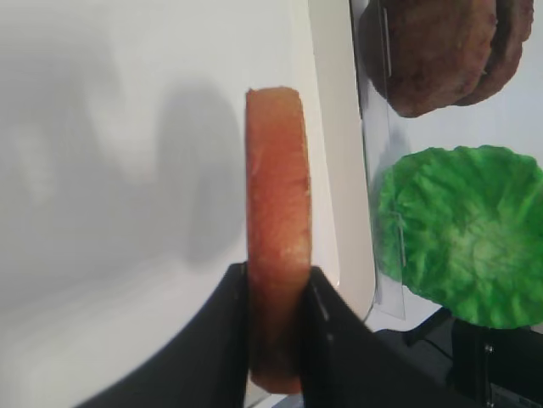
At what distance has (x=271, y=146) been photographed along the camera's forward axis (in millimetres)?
100

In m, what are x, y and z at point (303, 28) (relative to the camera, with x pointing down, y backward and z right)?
(-0.090, -0.241, 0.018)

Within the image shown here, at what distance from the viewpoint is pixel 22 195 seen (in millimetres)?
167

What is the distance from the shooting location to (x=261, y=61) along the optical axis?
0.226 meters

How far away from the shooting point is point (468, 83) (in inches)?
8.39

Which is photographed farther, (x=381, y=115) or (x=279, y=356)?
(x=381, y=115)

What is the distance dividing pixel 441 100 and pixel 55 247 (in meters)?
0.203

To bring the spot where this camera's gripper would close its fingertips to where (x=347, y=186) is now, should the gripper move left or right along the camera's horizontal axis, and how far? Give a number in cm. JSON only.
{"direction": "right", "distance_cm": 4.7}

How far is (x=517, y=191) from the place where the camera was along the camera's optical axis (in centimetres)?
25.0

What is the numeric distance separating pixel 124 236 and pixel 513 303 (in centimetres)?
23.6

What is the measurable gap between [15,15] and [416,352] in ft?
1.233

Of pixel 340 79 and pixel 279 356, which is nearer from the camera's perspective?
pixel 279 356

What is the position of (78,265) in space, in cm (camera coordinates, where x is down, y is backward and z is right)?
(3.5, -18.3, -8.5)

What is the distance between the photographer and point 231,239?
0.229m

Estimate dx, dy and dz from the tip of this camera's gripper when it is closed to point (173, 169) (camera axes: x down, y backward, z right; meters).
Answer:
(-0.035, -0.082, -0.049)

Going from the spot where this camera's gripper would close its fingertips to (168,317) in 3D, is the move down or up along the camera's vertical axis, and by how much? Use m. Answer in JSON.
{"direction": "down", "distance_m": 0.039}

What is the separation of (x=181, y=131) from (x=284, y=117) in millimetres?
111

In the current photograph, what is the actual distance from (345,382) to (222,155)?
16.6 centimetres

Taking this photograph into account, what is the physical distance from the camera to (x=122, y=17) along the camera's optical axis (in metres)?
0.181

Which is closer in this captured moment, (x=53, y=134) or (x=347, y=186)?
(x=53, y=134)

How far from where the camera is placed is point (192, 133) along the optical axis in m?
0.207

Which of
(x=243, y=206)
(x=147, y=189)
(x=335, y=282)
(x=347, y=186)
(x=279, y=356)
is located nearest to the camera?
(x=279, y=356)

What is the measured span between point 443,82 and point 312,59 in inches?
2.95

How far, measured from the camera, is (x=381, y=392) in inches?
2.39

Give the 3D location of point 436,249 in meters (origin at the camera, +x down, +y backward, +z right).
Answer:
(0.045, -0.288, 0.113)

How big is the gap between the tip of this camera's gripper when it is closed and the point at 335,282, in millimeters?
176

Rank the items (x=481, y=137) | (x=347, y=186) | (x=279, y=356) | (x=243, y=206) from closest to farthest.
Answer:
(x=279, y=356) < (x=243, y=206) < (x=347, y=186) < (x=481, y=137)
